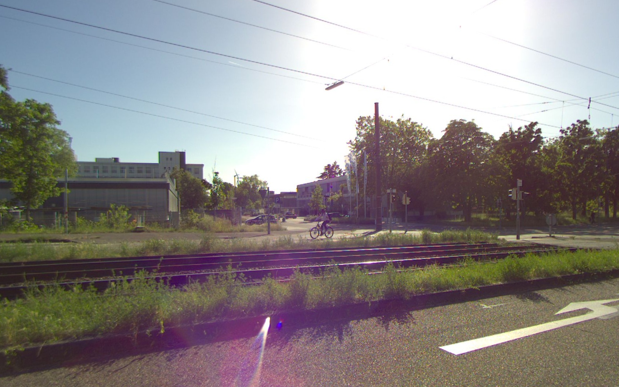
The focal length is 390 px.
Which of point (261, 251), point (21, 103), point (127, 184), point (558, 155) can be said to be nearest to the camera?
point (261, 251)

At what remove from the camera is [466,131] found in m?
47.5

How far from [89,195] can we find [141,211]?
10.9 m

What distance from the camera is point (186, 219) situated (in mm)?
27537

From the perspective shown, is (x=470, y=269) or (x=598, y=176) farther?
(x=598, y=176)

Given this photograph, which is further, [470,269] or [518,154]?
[518,154]

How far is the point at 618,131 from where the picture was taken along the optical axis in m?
58.5

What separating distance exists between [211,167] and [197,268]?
25.3 meters

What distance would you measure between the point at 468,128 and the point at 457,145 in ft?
9.90

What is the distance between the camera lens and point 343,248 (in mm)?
13664

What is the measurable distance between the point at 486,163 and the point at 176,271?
4347cm

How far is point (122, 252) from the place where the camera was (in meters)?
11.2

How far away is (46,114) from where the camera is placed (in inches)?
899

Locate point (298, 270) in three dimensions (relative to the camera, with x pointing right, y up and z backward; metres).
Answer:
(-0.27, -1.78, -9.30)

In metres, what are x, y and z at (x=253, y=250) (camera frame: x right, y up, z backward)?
(-1.84, -1.82, -12.79)

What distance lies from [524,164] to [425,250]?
123 ft

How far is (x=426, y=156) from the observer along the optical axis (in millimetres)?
50272

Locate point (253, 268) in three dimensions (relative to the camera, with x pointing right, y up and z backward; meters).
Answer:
(-1.27, -1.65, -8.76)

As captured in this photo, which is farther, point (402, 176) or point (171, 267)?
point (402, 176)

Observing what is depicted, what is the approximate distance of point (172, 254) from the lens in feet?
38.0

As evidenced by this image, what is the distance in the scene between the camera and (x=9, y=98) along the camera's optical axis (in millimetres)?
23808

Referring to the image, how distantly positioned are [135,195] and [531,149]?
47.3 m

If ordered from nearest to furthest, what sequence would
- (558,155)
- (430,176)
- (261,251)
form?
(261,251), (430,176), (558,155)
